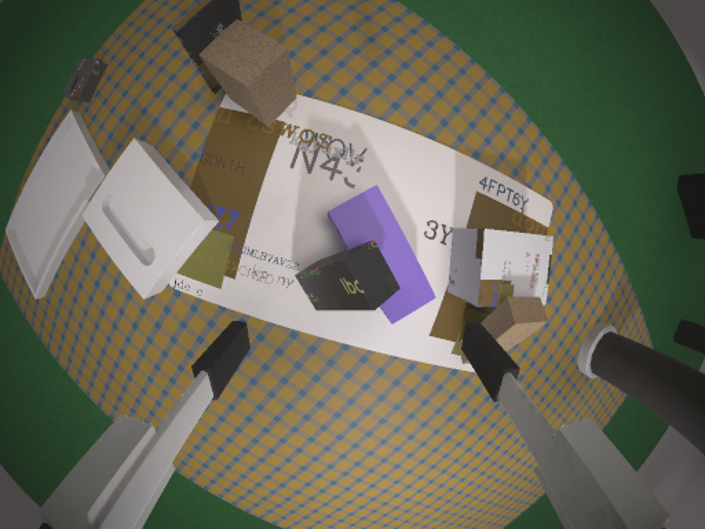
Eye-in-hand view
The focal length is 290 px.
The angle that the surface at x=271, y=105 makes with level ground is 90 deg.
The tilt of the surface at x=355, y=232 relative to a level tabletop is 0 deg.
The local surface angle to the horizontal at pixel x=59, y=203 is 0 deg.
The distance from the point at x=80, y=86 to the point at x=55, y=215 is 0.176 m.
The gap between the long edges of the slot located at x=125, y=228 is 0.021 m.
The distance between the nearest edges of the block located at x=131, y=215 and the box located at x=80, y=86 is 0.152 m.
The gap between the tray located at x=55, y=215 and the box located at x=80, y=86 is 0.017 m.
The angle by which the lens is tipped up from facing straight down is 9 deg.
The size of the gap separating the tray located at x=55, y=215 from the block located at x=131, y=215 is 0.020 m.
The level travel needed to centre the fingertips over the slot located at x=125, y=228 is 0.223 m.
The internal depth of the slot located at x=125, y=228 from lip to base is 0.013 m.
